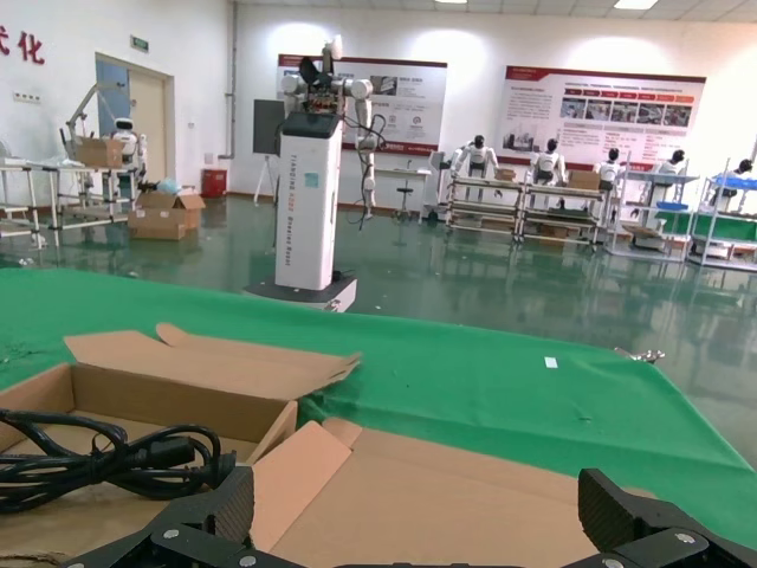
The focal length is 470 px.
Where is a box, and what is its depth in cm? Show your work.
Pixel: (96, 153)
Edges: (98, 167), (100, 138)
Span in the image = sqrt((100 - 98)^2 + (167 - 138)^2) = 29 px
Real span ≈ 28.8 cm
Depth = focal length * real span / span in the image = 470 * 28.8 / 29 = 466.8 cm
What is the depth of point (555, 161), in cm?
559.3
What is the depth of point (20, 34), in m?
4.519
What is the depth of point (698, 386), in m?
2.456
